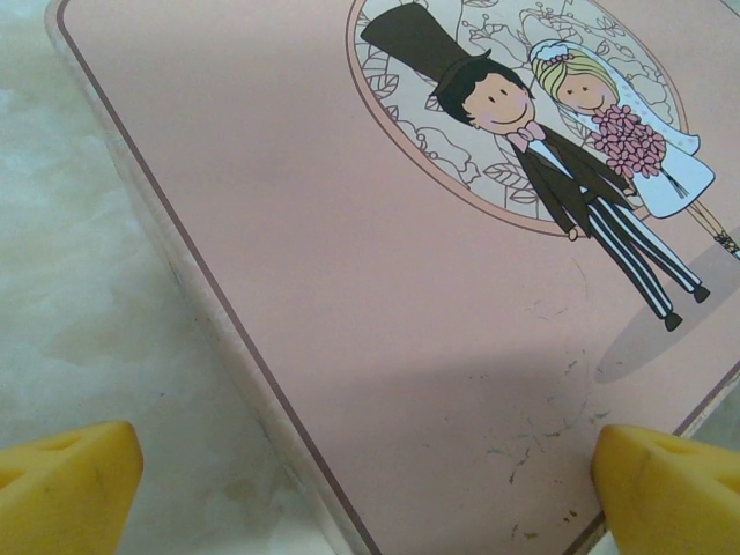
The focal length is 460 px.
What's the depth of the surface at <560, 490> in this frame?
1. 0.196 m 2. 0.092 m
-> 2. 0.092 m
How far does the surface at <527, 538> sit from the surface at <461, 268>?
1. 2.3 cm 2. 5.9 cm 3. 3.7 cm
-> 2. 5.9 cm
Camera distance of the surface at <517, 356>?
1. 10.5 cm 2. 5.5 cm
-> 1. 10.5 cm
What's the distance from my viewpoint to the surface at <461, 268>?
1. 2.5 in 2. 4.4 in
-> 2. 4.4 in
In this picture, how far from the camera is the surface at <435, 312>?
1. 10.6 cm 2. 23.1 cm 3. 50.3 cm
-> 1. 10.6 cm
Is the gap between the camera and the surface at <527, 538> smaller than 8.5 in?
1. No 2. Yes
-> 2. Yes
